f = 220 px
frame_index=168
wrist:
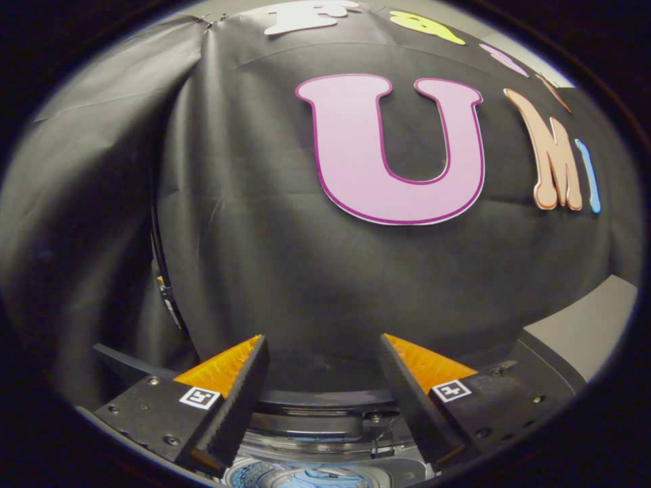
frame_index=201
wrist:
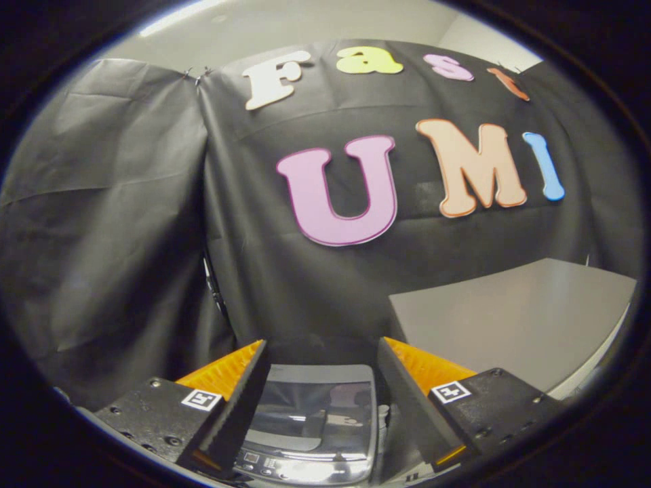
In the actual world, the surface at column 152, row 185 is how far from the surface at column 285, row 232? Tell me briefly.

roughly 34.2 cm

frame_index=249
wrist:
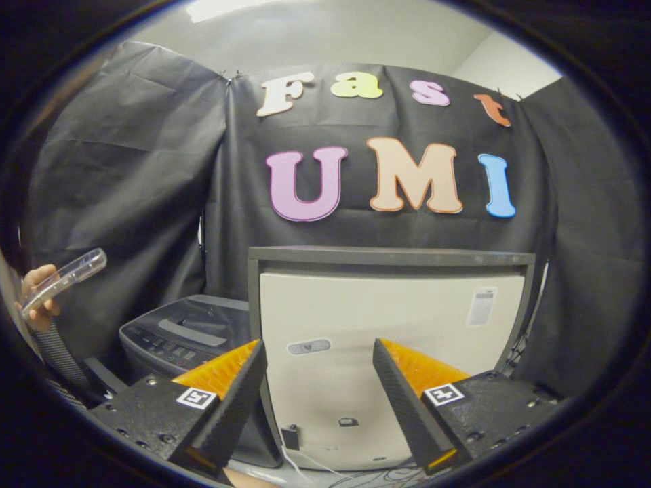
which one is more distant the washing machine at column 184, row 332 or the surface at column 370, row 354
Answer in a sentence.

The farther one is the washing machine at column 184, row 332.

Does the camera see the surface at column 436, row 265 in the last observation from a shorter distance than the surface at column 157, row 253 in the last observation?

yes

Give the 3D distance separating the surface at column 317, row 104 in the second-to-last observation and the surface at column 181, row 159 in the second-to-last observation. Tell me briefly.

Around 33.8 cm, point to point.

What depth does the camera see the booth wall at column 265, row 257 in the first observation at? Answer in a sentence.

I'd estimate 32.0 cm.

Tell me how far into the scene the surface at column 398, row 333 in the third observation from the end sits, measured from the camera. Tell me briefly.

30.4 cm, roughly.

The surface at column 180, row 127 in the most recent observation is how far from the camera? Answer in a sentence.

That's 60.0 cm.

